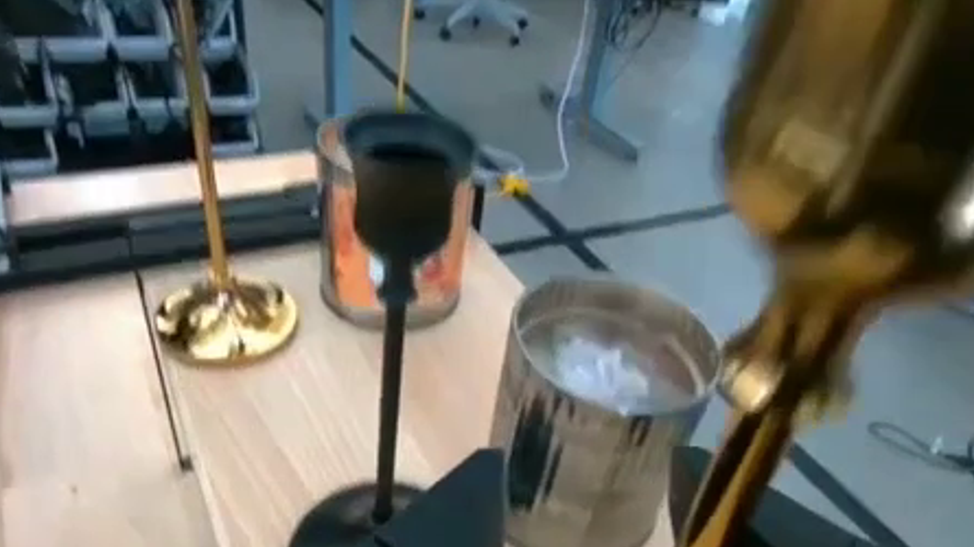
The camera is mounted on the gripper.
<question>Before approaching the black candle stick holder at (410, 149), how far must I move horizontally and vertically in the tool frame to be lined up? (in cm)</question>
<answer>left by 3.6, up by 4.4</answer>
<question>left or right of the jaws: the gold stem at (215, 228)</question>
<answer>left</answer>
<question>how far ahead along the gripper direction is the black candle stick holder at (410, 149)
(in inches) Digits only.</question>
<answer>2.6</answer>
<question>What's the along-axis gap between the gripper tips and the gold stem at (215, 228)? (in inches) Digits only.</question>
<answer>8.6</answer>
